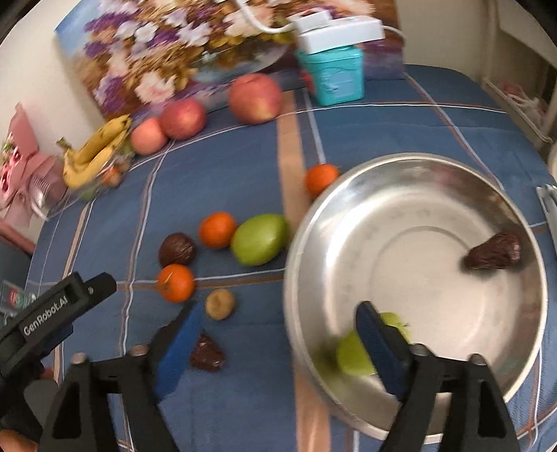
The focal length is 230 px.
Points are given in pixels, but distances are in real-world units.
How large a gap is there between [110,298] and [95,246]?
0.12 m

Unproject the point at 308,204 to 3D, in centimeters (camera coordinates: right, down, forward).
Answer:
(2.8, -2.1, 21.5)

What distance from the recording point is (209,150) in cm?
29.8

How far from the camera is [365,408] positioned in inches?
4.12

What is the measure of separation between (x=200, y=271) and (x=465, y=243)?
254mm

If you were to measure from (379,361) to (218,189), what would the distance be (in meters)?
0.23

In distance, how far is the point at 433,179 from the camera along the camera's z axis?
17.7 cm

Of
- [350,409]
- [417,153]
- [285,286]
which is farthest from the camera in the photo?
[417,153]

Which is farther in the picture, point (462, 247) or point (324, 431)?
point (462, 247)

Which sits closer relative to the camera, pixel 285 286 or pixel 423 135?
pixel 285 286

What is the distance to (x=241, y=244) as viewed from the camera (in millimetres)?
180

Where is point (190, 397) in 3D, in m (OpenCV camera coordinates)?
(-0.079, 0.151, 0.150)

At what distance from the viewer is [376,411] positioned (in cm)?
10.3

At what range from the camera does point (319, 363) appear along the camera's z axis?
0.416 ft

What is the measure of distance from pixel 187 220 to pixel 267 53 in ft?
0.95

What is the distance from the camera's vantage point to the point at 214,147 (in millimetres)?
300

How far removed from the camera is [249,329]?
0.17 m

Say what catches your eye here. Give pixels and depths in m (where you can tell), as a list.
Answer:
- steel bowl (427,297): 0.147 m
- dark avocado (494,252)
- small brown fruit (220,304): 0.170 m
- green fruit (353,356): 0.120 m
